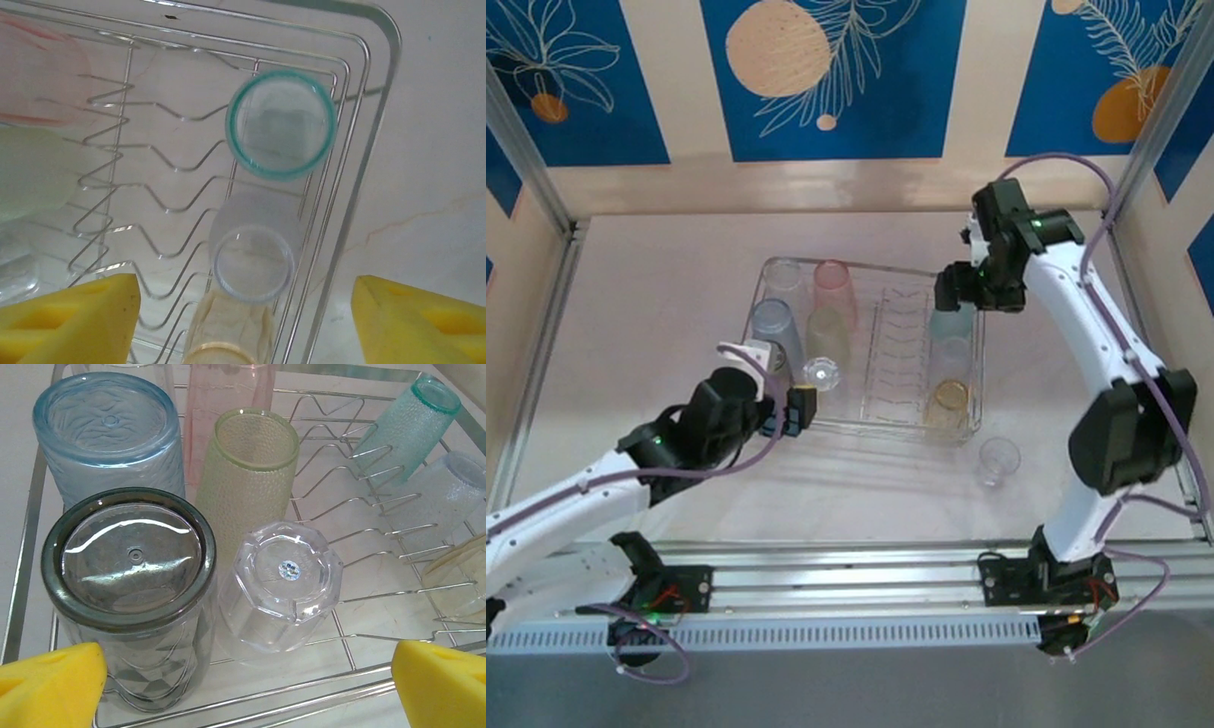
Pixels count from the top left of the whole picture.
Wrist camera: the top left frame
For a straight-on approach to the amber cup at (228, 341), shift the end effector 10 mm left and 110 mm down.
